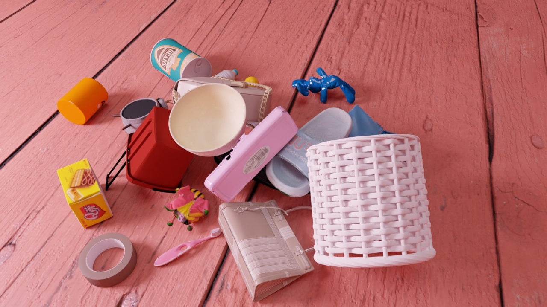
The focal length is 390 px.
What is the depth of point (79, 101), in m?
0.957
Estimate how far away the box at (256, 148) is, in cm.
75.3
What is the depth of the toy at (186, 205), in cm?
77.5
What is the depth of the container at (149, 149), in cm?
83.0
